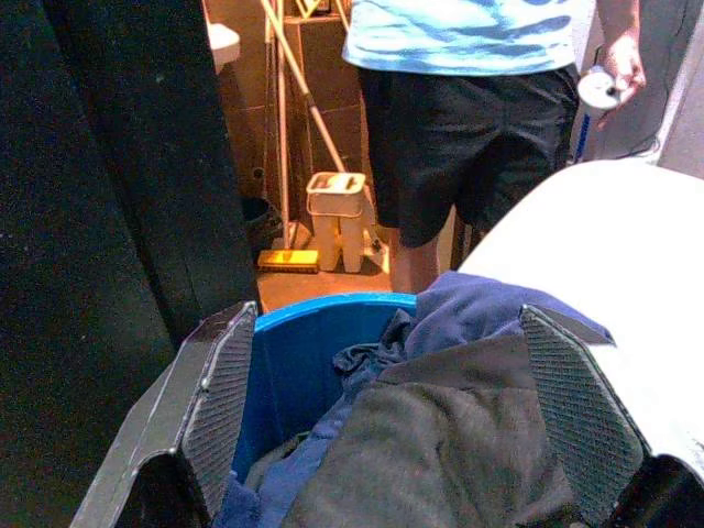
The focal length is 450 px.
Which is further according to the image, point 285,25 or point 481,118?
point 285,25

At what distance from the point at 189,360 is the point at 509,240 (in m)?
0.381

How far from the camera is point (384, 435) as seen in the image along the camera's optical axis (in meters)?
0.311

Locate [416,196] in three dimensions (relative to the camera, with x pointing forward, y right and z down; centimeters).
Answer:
(79.1, 11.0, -11.1)

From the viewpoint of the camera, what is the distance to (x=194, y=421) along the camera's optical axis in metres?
0.071

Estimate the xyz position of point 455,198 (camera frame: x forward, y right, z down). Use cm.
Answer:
(84.0, 19.1, -11.4)

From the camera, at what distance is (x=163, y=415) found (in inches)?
2.80

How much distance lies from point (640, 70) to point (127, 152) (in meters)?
0.753

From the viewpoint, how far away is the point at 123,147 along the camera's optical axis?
494 millimetres

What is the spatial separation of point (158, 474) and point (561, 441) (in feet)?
0.260

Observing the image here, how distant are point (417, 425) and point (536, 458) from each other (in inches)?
3.22

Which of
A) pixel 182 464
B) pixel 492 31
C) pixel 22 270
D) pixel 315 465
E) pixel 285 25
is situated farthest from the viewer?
pixel 285 25

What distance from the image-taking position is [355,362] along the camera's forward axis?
39.4cm

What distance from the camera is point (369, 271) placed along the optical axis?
1.655 meters

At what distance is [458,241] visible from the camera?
102.6 cm

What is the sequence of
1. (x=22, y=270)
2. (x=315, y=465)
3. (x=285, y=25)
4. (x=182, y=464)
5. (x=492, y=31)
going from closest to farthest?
(x=182, y=464)
(x=315, y=465)
(x=22, y=270)
(x=492, y=31)
(x=285, y=25)

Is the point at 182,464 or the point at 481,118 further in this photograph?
the point at 481,118

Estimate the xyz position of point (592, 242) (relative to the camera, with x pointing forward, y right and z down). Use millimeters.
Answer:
(369, 197, -14)

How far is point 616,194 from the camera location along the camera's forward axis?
374 mm

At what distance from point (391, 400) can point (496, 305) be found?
0.356 ft

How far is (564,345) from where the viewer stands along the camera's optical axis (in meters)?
0.091

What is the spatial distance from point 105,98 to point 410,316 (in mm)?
387

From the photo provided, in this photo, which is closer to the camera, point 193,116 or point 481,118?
point 193,116
